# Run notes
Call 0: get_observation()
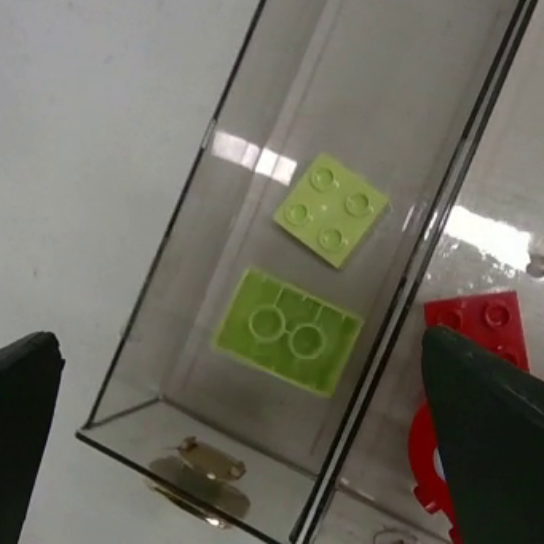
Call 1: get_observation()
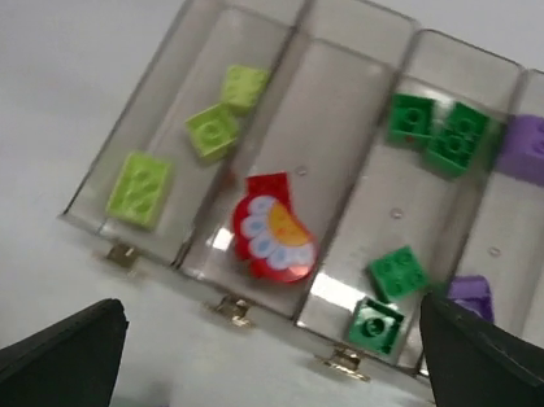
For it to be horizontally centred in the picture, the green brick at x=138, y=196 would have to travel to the right.
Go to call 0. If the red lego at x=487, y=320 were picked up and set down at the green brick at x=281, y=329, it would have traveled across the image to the left.
